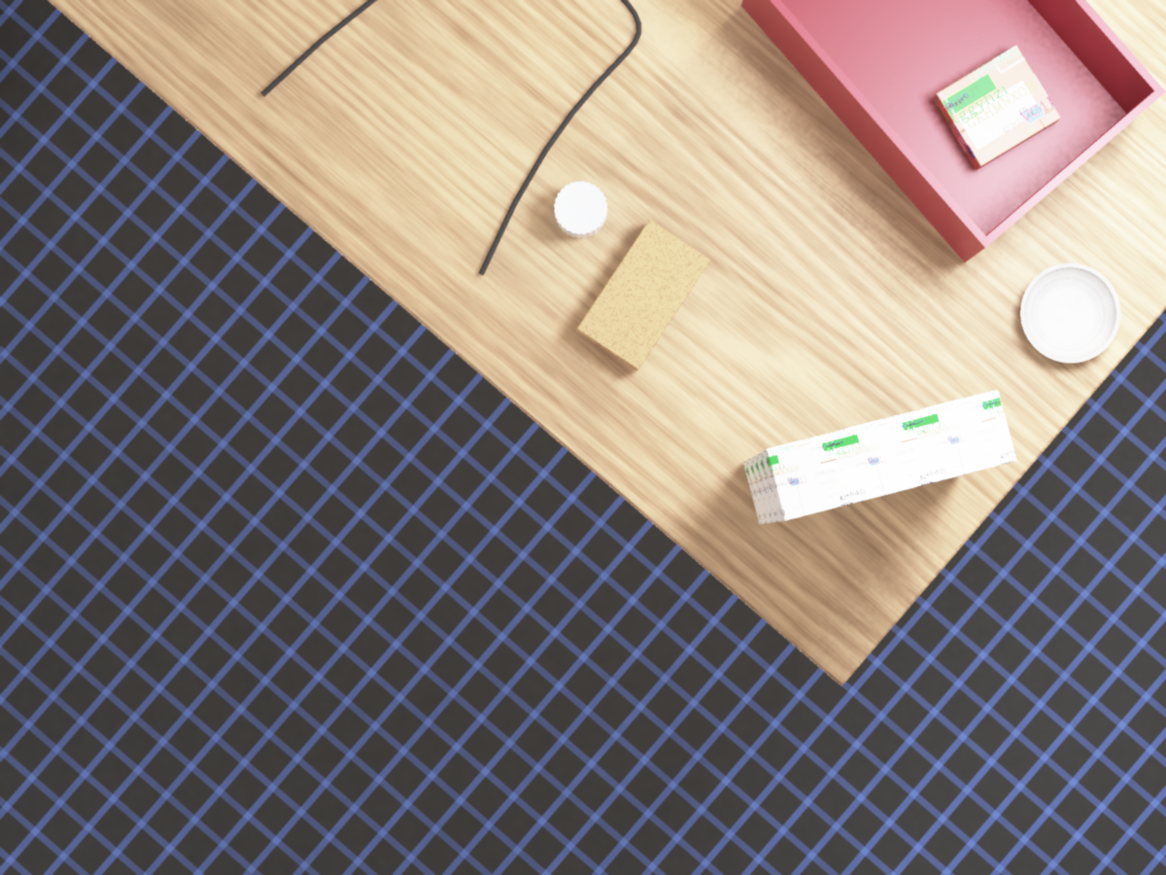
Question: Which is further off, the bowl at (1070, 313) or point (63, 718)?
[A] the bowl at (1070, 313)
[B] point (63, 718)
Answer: [B]

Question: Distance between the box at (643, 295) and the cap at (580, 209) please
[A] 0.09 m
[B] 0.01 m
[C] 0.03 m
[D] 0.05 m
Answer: [A]

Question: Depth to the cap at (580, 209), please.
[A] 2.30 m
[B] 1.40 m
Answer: [A]

